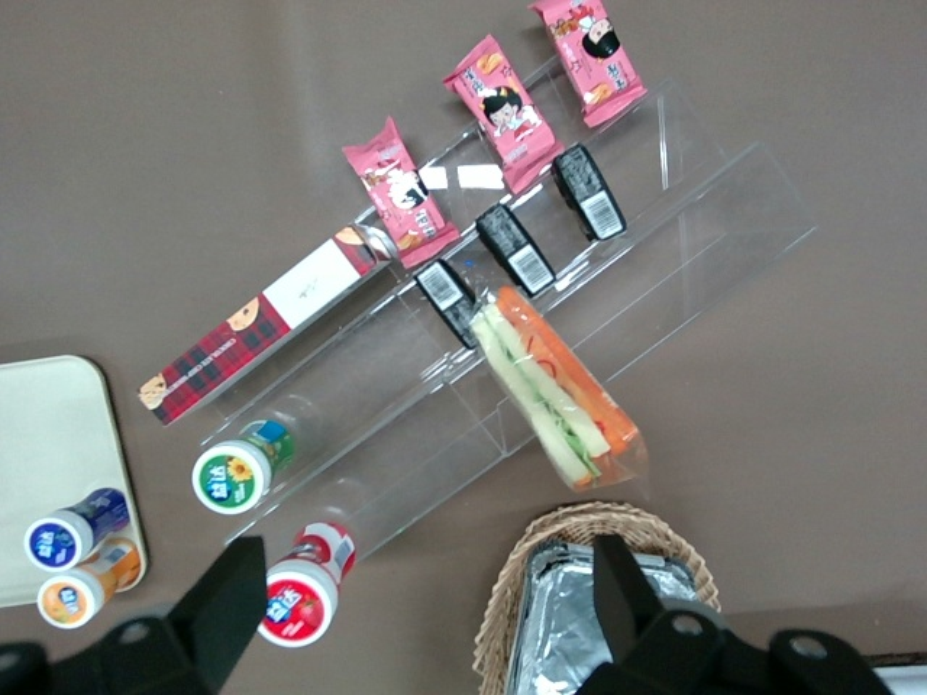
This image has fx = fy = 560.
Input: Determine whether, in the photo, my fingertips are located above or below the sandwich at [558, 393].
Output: below
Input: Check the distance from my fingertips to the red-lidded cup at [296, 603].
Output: around 26.2 cm
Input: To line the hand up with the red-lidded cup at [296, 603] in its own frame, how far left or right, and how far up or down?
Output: 10.6 cm left / 14.1 cm down
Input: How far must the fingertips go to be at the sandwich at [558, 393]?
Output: around 21.2 cm
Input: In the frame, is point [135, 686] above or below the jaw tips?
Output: below
